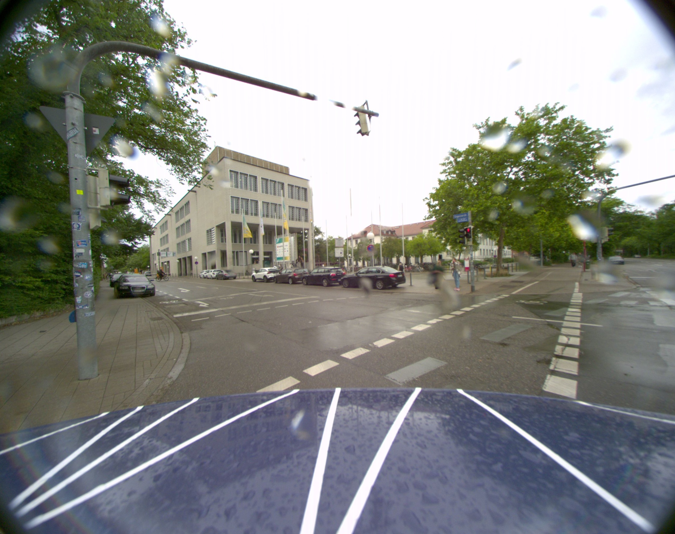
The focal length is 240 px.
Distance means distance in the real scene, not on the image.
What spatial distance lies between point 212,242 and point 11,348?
135ft

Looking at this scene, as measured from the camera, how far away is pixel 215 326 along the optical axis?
726 cm

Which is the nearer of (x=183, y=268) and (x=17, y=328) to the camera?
(x=17, y=328)

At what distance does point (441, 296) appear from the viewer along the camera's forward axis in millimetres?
11133

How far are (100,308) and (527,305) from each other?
17.9 meters

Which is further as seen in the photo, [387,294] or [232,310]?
[387,294]

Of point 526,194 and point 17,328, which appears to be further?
point 526,194

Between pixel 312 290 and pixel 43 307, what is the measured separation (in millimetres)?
11791

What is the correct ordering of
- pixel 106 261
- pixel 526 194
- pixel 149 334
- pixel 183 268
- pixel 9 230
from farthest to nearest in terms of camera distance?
pixel 183 268
pixel 106 261
pixel 526 194
pixel 9 230
pixel 149 334

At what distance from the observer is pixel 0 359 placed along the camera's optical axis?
485cm

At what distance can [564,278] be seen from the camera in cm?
1548

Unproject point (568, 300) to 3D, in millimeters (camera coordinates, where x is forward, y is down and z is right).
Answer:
(8673, 1123, 8412)

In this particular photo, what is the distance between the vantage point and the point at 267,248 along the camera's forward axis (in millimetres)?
47994

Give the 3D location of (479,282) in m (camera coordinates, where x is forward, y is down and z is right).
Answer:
(15.02, 0.81, 8.89)

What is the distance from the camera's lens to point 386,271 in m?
14.5

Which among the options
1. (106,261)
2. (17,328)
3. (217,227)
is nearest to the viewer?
(17,328)

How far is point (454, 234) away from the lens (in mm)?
17576

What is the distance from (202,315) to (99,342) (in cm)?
329

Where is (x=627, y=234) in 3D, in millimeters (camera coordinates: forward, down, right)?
(57137, -8587, 69665)

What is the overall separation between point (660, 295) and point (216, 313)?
16.4 metres

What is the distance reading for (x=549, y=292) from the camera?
34.6ft

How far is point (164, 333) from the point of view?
6.79 m

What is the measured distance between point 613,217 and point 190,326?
89.2 m
